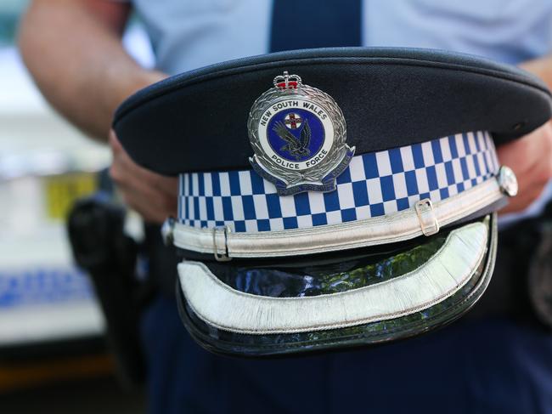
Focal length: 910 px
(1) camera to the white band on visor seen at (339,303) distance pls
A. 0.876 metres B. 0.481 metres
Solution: B
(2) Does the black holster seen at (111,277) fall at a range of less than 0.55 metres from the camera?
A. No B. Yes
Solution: A
